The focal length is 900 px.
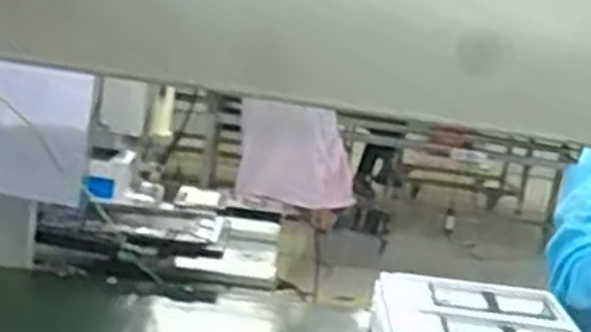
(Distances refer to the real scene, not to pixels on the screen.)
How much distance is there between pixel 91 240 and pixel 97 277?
7.0 cm

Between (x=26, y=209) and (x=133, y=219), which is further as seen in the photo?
(x=133, y=219)

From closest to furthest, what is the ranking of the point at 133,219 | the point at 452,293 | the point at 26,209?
1. the point at 452,293
2. the point at 26,209
3. the point at 133,219

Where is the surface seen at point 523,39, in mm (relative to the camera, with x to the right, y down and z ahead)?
(66, -37, 259)

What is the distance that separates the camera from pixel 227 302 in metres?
1.43

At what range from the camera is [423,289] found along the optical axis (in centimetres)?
120.0

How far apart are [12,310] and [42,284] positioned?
54 mm

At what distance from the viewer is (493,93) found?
26.8 centimetres

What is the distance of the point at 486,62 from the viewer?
0.866 feet

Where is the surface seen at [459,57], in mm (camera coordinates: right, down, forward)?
(48, -32, 263)

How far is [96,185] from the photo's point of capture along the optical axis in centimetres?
151.7

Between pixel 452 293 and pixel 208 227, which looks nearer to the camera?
pixel 452 293

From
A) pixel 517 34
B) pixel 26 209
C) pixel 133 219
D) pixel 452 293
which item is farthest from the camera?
pixel 133 219

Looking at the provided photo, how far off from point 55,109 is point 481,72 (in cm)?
103.3

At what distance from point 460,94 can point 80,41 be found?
0.12 m

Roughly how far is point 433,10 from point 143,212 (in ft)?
4.16

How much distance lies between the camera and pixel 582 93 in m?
0.26

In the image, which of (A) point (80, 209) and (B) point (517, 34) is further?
(A) point (80, 209)

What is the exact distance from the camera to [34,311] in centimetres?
124.6

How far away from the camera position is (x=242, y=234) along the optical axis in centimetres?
162.8

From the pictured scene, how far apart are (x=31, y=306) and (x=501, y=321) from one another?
2.058 feet

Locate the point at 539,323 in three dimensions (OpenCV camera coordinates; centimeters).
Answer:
(31.7, 20.4, 114.5)

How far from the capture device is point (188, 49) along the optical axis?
272mm
